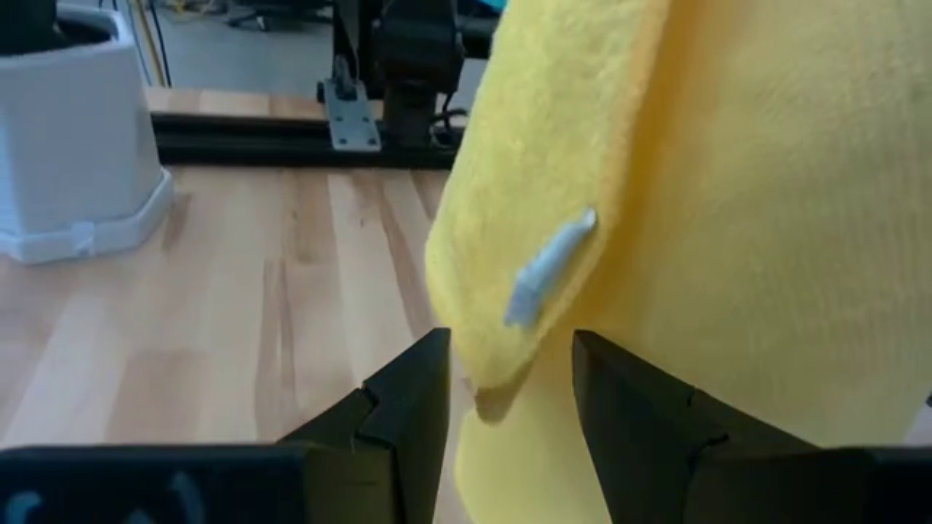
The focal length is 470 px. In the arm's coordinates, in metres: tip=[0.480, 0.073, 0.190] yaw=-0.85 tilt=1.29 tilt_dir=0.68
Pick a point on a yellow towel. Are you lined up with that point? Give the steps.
Yellow towel: at (720, 118)
Going straight down, the gripper lands at: (513, 348)
Error right in the picture ≈ 0.036 m
Error up in the picture ≈ 0.020 m
Picture right, in the arm's axes = (cos(yaw), sin(yaw)) = (cos(-0.85), sin(-0.85)) = (0.660, -0.751)
Picture up, in the arm's axes = (-sin(yaw), cos(yaw)) = (0.751, 0.660)
Move = error right × picture right + error up × picture up = 0.036 × (0.660, -0.751) + 0.020 × (0.751, 0.660) = (0.039, -0.014) m
New position = tip + move = (0.480, 0.073) + (0.039, -0.014) = (0.519, 0.059) m
Length of the move = √(0.039² + (-0.014)²) = 0.041 m
Lined up (within 0.02 m)? 0.041 ≥ 0.02, so no
